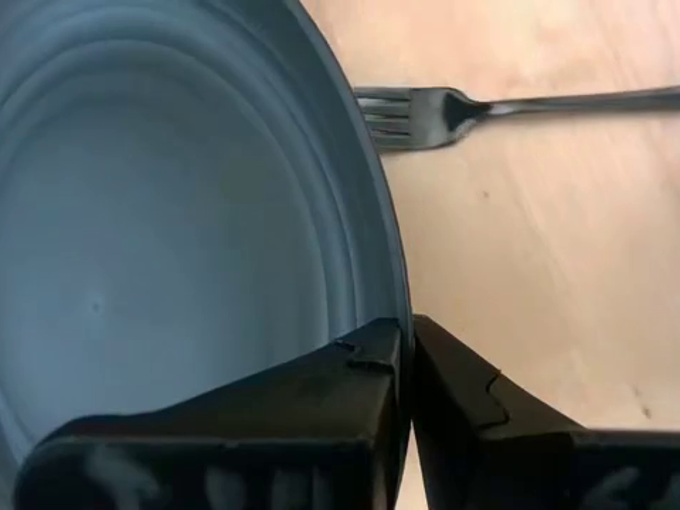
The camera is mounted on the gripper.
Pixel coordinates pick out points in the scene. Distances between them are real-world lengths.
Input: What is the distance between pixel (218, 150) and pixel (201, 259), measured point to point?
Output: 38 millimetres
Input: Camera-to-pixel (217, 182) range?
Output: 155 millimetres
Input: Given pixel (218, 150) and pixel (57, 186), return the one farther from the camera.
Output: Pixel (57, 186)
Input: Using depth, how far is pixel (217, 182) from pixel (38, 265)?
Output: 90 millimetres
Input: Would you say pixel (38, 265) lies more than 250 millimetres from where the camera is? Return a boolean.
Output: False
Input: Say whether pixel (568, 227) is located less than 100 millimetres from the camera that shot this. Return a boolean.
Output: False
